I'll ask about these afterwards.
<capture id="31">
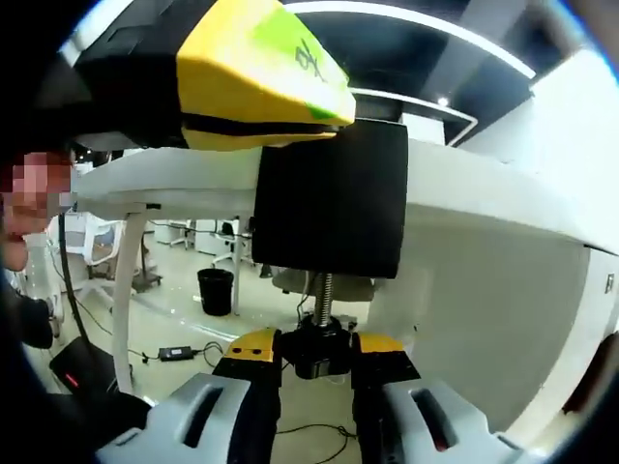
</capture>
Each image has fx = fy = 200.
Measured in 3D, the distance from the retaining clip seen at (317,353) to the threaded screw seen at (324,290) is 2.9 centimeters.
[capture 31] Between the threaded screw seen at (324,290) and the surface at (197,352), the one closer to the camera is the threaded screw seen at (324,290).
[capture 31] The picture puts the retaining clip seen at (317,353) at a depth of 7.8 centimeters.
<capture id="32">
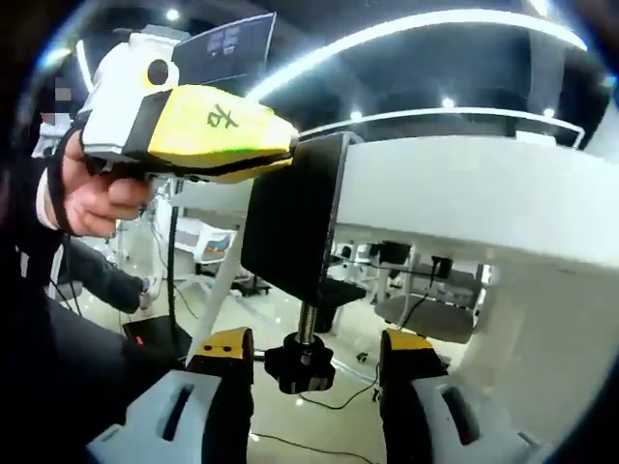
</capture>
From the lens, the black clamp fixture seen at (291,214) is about 6.6 centimeters away.
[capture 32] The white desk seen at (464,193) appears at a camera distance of 3.5 centimeters.
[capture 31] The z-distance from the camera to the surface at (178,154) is 6.8 centimeters.
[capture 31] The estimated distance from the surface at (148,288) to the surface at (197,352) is 100.3 centimeters.
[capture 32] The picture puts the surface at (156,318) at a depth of 80.4 centimeters.
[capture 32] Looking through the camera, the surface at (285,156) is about 6.5 centimeters away.
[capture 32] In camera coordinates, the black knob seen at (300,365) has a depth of 8.4 centimeters.
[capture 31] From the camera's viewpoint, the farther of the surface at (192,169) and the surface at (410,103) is the surface at (410,103).
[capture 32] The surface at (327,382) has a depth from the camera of 8.3 centimeters.
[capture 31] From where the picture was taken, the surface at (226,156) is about 6.6 centimeters away.
